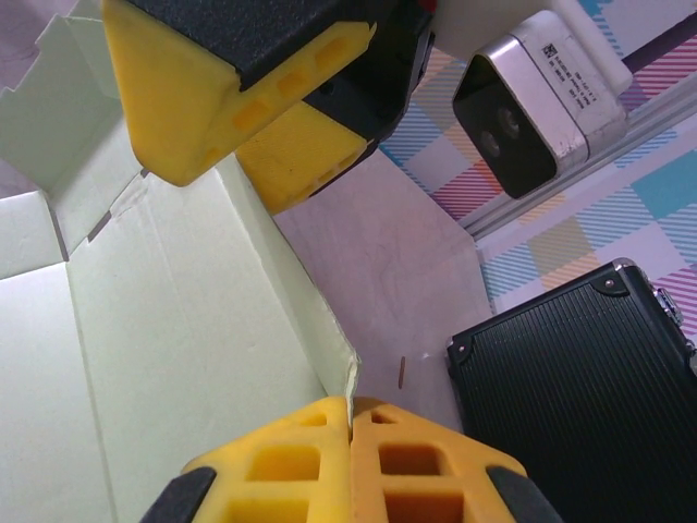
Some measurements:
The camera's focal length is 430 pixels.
Give me the range from the camera to the point at [595, 508]. Measure in millimetres. Leave out the unit.
=> 330
Give me the range from the camera to the point at [282, 72]. Measure in millimetres. Leave out the unit.
=> 93
Give me the range from the camera to the point at [361, 244]. Measure in millimetres. Leave out the unit.
=> 484
Give me the range from the camera to the point at [352, 187]. Measure in millimetres. Leave out the unit.
=> 537
Give me the range from the camera to the point at [66, 330]. Measure in millimetres. Leave out the unit.
=> 192
Give me the range from the camera to the point at [340, 170]. Measure in millimetres. Leave out the unit.
=> 182
What's the depth of the point at [46, 169] in this frame, in millimetres? Leave out the unit.
=> 221
